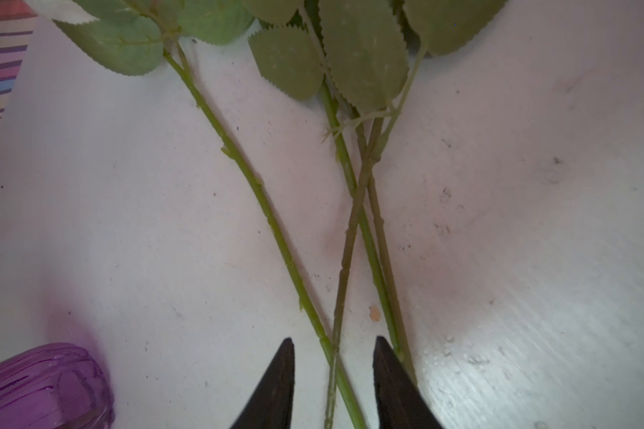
To slide the flower stem seen at (230, 149) toward the purple vase seen at (55, 394), which way should I push it, left or right, from the camera's view? -> left
To make space for a caption beside the purple vase seen at (55, 394), away from the flower stem seen at (230, 149), should the image be padded on the right or left edge? -> left
